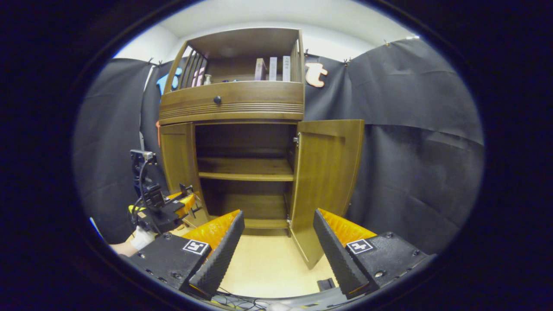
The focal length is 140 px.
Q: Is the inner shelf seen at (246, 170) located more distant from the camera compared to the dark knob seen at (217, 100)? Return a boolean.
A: True
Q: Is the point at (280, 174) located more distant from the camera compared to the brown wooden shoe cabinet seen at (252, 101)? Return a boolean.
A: True
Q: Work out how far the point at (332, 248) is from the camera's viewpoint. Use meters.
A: 0.079 m.
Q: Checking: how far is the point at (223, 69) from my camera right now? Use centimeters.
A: 67.6 cm.
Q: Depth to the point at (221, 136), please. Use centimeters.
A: 77.6 cm.
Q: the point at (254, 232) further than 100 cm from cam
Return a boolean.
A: False
